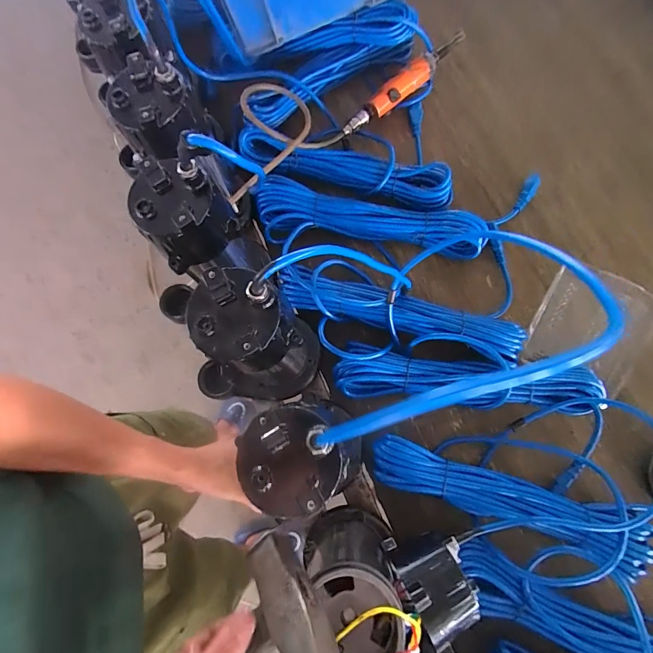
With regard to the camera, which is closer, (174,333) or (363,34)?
(363,34)

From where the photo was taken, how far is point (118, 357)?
1378 millimetres

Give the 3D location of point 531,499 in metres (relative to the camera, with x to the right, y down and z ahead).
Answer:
(0.246, 0.208, 0.454)

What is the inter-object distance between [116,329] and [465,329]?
1.336m

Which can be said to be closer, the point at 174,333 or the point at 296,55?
the point at 296,55

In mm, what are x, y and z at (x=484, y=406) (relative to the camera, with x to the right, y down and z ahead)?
(212, 107, 509)

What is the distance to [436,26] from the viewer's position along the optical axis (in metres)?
0.931

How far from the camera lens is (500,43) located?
2.712 feet

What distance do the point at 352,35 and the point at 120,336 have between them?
1238 millimetres

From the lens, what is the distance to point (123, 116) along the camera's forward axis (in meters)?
0.389

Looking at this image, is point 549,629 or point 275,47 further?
point 275,47

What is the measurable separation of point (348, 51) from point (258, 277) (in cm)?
56.4

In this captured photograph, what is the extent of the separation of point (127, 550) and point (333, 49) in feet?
2.598

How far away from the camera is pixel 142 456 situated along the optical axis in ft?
1.319

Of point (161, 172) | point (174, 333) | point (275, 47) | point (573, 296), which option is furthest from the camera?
point (174, 333)

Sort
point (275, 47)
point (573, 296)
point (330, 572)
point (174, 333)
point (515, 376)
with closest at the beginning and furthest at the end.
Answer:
point (515, 376) < point (330, 572) < point (573, 296) < point (275, 47) < point (174, 333)

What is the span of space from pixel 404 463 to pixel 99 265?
153.0 cm

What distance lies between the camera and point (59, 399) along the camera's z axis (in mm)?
369

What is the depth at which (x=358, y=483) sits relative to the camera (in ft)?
1.669

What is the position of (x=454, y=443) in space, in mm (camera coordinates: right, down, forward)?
(175, 159, 516)

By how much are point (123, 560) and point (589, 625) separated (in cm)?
52.4

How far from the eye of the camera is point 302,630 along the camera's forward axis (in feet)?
0.848

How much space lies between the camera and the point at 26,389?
35.2 cm
